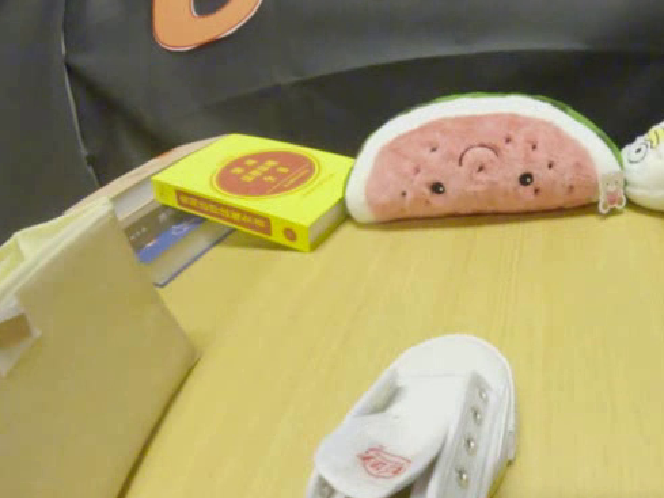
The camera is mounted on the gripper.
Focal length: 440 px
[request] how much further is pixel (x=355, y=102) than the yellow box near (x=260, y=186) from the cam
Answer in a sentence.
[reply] With the yellow box near (x=260, y=186) set to zero depth, pixel (x=355, y=102) sits at 18.4 centimeters.
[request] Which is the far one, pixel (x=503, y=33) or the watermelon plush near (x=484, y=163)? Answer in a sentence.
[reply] Comparing pixel (x=503, y=33) with the watermelon plush near (x=484, y=163), the object at greater depth is pixel (x=503, y=33).
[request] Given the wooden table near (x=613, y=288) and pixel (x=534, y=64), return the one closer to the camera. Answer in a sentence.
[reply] In the depth comparison of the wooden table near (x=613, y=288) and pixel (x=534, y=64), the closer one is the wooden table near (x=613, y=288).
